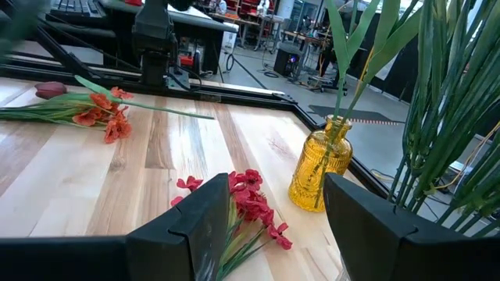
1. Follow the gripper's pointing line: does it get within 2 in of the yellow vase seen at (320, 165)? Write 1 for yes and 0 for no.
0
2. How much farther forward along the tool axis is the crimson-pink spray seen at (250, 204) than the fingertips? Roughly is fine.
14 cm
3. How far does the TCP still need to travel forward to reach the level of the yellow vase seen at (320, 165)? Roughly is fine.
20 cm
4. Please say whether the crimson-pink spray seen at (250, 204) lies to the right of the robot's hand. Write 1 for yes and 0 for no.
0
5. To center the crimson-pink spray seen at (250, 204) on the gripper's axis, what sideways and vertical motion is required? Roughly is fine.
left by 2 cm; down by 11 cm
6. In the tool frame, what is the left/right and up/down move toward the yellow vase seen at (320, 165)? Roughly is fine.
right by 7 cm; down by 9 cm
